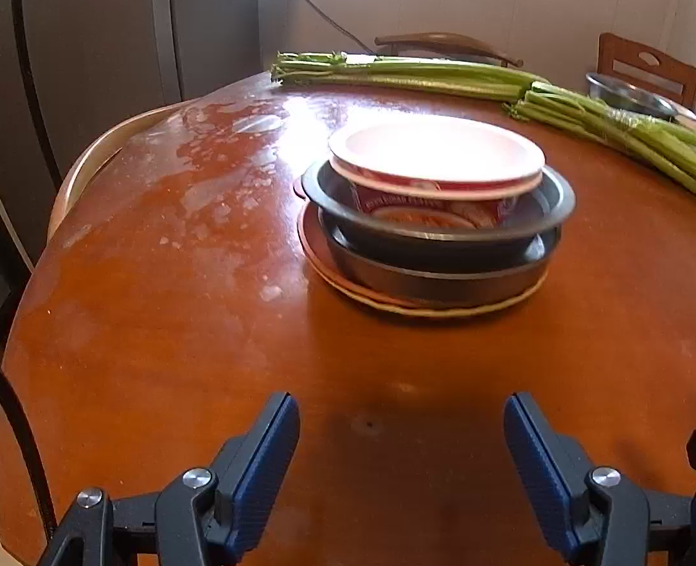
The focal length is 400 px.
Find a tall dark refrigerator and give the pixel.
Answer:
(87, 7)

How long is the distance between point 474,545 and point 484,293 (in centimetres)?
11.1

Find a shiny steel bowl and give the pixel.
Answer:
(628,94)

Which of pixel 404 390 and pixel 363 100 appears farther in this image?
pixel 363 100

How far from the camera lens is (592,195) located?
1.049 feet

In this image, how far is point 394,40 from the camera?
114.9 centimetres

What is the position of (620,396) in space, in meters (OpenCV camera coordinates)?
(0.145, 0.061, 0.169)

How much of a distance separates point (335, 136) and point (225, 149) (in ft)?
0.766

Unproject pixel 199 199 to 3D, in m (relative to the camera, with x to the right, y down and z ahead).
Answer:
(-0.126, -0.069, 0.311)

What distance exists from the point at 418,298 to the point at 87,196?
0.355 meters

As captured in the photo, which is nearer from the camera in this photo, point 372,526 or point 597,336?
point 372,526

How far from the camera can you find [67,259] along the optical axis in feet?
0.864

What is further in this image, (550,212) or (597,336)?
(597,336)

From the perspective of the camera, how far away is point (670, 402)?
161 millimetres

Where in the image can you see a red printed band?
(430, 213)

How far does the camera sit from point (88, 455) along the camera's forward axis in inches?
6.04

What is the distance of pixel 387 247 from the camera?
0.556ft

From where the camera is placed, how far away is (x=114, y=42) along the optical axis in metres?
0.650

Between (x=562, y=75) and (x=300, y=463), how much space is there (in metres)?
1.501

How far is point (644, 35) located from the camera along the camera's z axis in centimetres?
92.9
